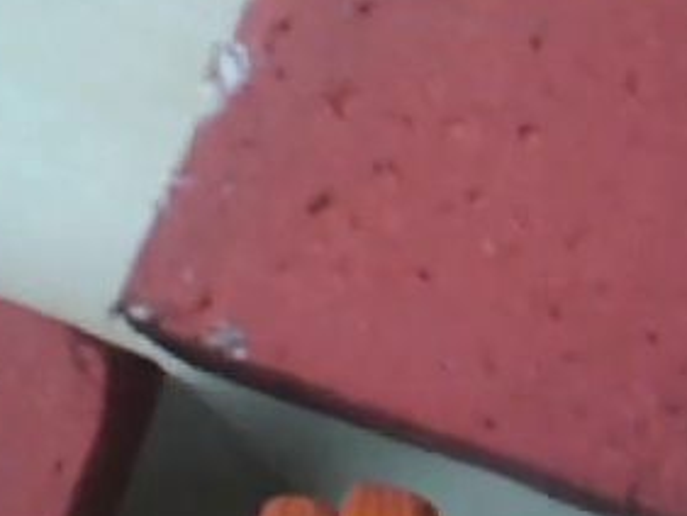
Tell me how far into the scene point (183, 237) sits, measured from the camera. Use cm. 12 cm
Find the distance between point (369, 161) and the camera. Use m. 0.12 m
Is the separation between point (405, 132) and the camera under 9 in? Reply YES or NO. YES
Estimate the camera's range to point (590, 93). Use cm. 12 cm
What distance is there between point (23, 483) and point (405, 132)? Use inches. 2 in
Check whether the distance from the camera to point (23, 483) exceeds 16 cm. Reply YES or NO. NO
